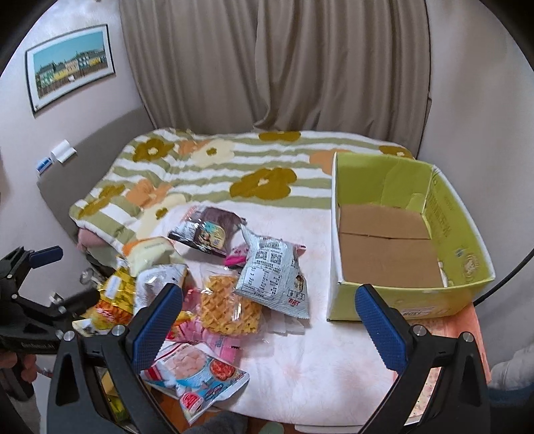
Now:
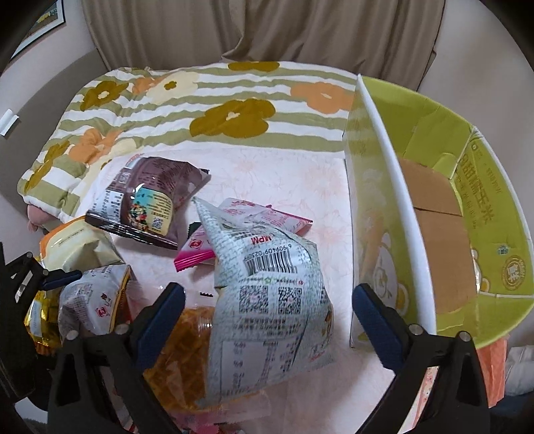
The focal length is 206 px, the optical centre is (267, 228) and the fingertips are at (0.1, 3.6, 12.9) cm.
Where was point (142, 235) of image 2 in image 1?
[205, 247]
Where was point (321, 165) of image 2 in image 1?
[316, 215]
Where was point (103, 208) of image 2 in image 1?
[183, 231]
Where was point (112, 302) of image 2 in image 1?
[178, 282]
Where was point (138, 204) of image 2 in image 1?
[205, 230]
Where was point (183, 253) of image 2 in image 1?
[230, 256]
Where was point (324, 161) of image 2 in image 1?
[319, 213]
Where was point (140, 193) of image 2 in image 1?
[207, 225]
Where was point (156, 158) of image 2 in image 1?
[214, 208]
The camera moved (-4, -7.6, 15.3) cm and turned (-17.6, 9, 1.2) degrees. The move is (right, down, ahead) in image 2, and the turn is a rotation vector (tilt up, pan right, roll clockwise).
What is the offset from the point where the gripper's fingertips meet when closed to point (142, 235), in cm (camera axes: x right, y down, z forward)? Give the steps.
In image 1: (205, 247)
Lens distortion: large, but it mostly cancels out here
Without the rotation = (205, 247) rotated by (17.6, -9, -1.2) degrees = (166, 184)
Disparity in y = 184 - 235 = -51 px
Pixels from centre = 184 - 228 = -44 px
Depth = (focal length * move down - pixels from centre * move ahead) / disparity = (206 * (-7.6) - (-44) * 15.3) / (-51) = (-1565.6 - (-673.2)) / (-51) = -892.4 / (-51) = 17.5 cm
Right of the camera: about -12.3 cm
Down from the camera: about 0.7 cm
From the fingertips = (right, down, depth) - fingertips = (-12.3, 0.7, 17.5) - (0.1, 3.6, 12.9) = (-12.4, -2.9, 4.6) cm
Between the fingers? no
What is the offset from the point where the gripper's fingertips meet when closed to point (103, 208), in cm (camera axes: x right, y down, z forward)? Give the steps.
In image 1: (183, 231)
Lens distortion: too large to triangulate
Estimated depth: about 16.6 cm
Right of the camera: about -17.4 cm
Down from the camera: about -2.0 cm
From the fingertips = (right, down, depth) - fingertips = (-17.4, -2.0, 16.6) - (0.1, 3.6, 12.9) = (-17.5, -5.6, 3.7) cm
Between the fingers? no
